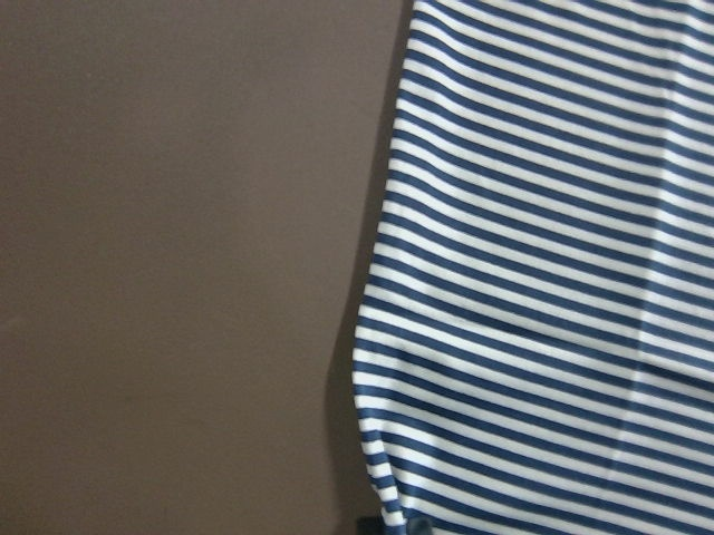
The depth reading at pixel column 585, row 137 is 16.2 cm.
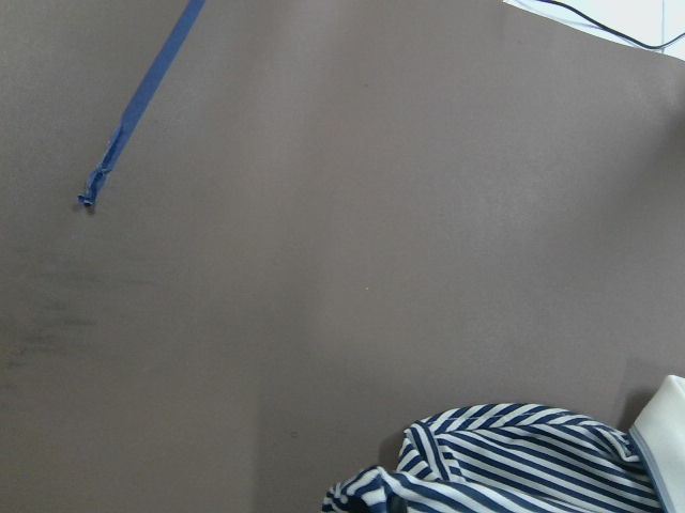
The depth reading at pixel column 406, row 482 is 17.9 cm.
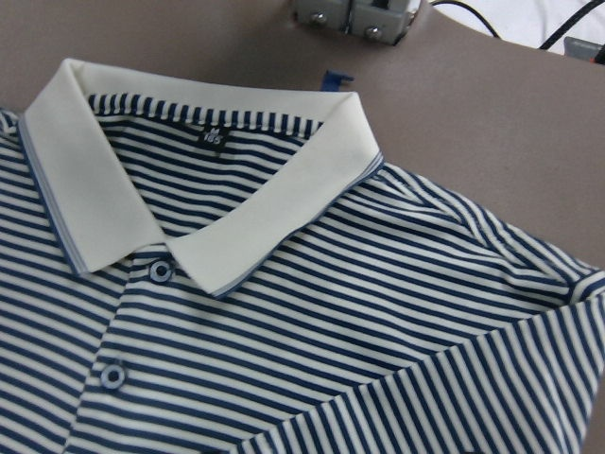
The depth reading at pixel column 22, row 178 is 22.8 cm.
